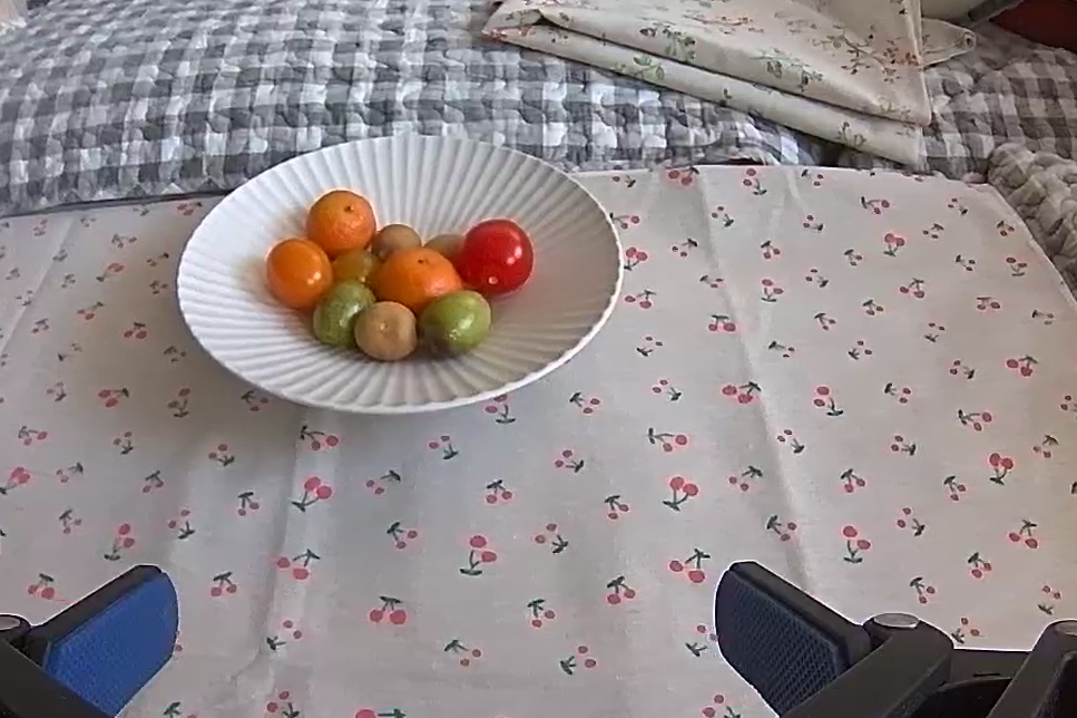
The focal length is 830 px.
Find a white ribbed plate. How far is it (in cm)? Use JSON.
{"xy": [431, 182], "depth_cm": 46.6}
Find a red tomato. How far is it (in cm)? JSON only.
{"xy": [499, 252], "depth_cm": 39.8}
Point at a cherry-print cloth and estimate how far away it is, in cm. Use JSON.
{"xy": [839, 378], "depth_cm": 37.4}
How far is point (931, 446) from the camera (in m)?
0.34
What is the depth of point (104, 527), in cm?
34.4
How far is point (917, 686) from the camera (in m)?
0.07
